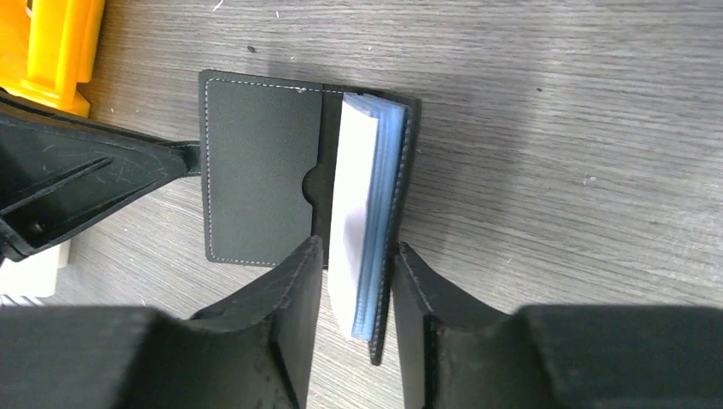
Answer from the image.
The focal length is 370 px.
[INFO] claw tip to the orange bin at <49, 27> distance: 0.264m
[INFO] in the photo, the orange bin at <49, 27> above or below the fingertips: above
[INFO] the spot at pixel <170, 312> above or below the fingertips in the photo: below
